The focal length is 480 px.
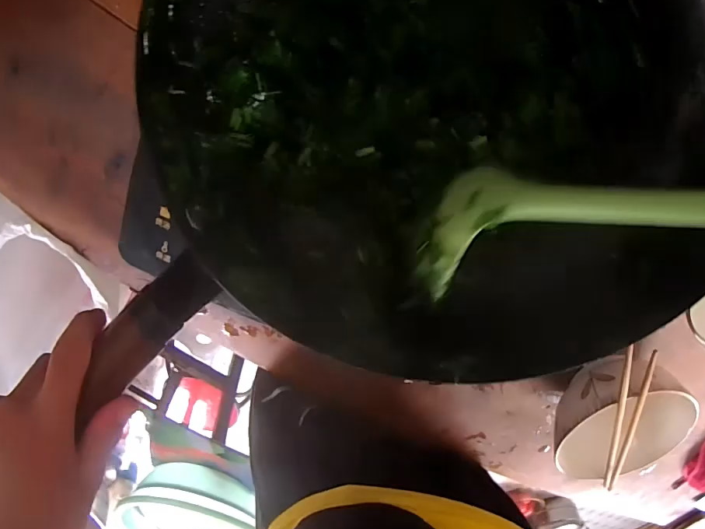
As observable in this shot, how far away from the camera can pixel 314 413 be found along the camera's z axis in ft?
1.468

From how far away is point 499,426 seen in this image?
0.500 metres

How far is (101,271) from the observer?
0.397m

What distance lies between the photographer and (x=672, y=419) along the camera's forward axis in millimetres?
393

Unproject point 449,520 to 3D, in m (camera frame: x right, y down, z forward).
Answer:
(0.062, 0.193, 0.319)

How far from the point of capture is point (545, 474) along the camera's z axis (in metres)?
0.558

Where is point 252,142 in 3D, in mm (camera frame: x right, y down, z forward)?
(-53, -60, 236)

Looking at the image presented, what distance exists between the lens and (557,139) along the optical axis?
25.5cm

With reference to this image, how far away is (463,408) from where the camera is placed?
47.7cm

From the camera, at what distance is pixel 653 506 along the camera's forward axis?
686 mm

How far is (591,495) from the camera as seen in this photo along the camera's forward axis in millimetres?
626

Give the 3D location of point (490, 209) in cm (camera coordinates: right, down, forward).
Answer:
(5.9, -2.4, 20.1)
